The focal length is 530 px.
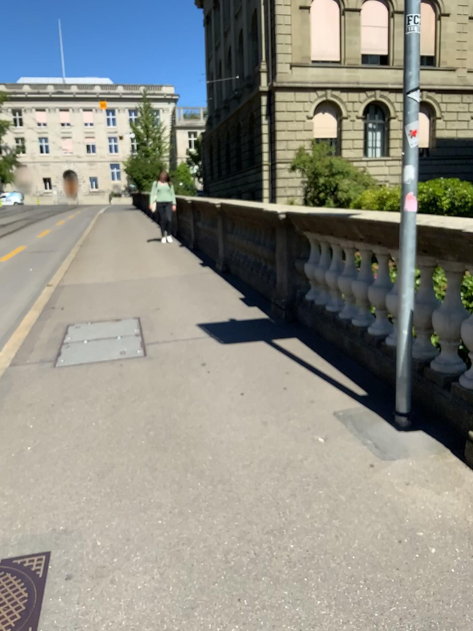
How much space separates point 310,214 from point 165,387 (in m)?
1.86

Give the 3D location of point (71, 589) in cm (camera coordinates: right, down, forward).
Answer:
(-57, 95, 182)

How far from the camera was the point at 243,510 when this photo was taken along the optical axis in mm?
2203

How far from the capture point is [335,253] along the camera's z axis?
14.0 ft

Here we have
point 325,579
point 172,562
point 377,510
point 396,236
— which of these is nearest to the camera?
point 325,579

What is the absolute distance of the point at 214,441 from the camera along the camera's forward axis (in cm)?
281

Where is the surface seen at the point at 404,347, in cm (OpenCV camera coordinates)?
(99, 20, 315)

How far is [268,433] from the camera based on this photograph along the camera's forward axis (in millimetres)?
2850

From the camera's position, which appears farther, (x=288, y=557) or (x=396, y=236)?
(x=396, y=236)

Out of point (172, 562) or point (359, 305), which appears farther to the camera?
point (359, 305)

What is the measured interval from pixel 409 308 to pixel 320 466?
115 centimetres

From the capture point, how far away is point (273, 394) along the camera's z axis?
133 inches

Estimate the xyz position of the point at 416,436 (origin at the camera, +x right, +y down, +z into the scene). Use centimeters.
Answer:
(92, 63, 273)

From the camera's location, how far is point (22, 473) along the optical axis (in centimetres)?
258

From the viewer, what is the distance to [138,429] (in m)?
2.99

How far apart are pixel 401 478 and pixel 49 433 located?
189cm

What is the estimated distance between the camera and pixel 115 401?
3.38 metres

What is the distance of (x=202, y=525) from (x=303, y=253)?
3.18 metres

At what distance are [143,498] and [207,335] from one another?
8.11ft

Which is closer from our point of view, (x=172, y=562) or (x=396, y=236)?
(x=172, y=562)

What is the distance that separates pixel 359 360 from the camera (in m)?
3.79

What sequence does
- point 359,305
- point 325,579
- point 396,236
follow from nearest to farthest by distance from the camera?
point 325,579, point 396,236, point 359,305

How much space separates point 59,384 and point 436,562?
2.73 m
